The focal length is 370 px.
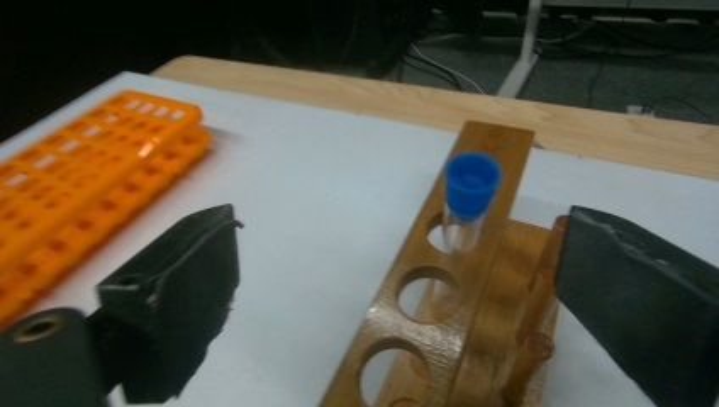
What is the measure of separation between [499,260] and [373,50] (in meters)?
1.522

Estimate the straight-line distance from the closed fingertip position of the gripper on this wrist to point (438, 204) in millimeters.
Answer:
52

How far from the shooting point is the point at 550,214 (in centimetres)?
24.8

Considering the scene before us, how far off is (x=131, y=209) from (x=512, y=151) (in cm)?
29.0

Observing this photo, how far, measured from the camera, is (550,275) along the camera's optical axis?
14.1 cm

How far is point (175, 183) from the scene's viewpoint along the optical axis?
1.105 feet

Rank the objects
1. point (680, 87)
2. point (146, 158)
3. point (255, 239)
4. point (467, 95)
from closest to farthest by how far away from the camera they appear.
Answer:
point (255, 239) → point (146, 158) → point (467, 95) → point (680, 87)

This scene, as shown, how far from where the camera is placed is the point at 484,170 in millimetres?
113

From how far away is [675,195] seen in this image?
0.243 meters

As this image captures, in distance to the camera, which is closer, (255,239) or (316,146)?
(255,239)

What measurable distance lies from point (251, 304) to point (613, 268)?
0.211 m

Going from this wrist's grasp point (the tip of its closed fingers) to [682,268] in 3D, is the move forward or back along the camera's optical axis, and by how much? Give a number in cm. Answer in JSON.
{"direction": "back", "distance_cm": 5.2}

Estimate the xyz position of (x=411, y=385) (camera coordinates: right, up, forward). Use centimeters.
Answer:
(2.5, -8.7, 17.6)

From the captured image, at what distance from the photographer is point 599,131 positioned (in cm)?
32.6

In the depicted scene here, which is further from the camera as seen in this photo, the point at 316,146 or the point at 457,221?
the point at 316,146

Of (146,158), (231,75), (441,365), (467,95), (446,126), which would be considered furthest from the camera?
(231,75)

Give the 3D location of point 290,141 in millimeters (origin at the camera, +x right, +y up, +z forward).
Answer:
(-65, 59, 354)

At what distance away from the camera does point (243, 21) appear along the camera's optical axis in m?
1.449

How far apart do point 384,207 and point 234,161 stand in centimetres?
15.7

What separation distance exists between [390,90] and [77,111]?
407 millimetres

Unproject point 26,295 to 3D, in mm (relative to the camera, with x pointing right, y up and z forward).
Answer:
(-228, -64, 251)

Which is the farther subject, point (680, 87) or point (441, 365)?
point (680, 87)

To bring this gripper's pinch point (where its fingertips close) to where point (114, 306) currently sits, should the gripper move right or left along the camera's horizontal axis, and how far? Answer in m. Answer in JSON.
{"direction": "left", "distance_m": 0.047}

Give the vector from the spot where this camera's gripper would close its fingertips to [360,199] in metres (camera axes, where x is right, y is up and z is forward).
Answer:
(-0.008, 0.009, 0.174)

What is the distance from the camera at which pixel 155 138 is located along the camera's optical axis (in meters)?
0.308

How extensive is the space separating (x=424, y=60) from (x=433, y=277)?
69.69 inches

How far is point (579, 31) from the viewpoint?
1.648 m
